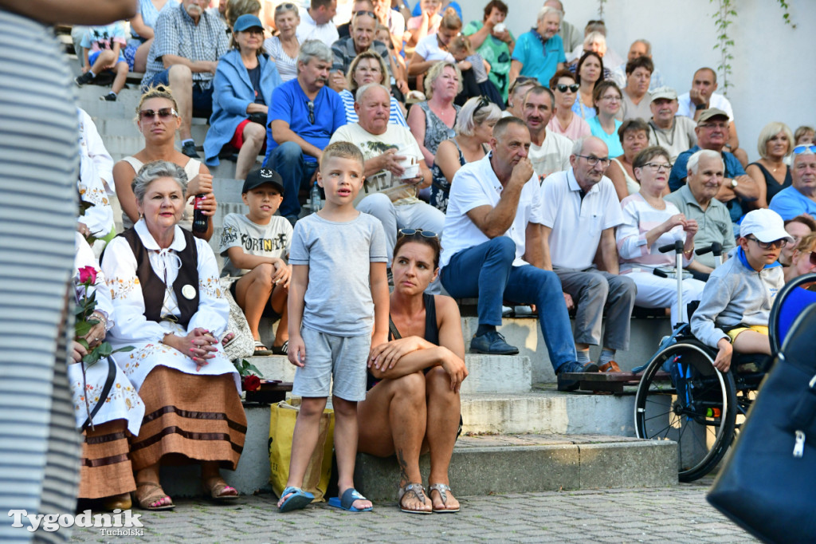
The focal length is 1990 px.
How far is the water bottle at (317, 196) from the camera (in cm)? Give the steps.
Edge pixels: (316, 181), (316, 212)
True span ≈ 22.5 cm
Span in the image = 212 − 181 = 31 px
Distance from the camera = focal length × true span ÷ span in the image = 1990 × 22.5 ÷ 31 = 1444.4 cm
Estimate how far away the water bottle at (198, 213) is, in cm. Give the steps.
Edge pixels: (202, 193), (199, 233)
True span ≈ 22.4 cm
Span in the image = √((202 − 199)² + (233 − 193)²) = 40 px
Distance from the camera = focal length × true span ÷ span in the image = 1990 × 22.4 ÷ 40 = 1114.4 cm
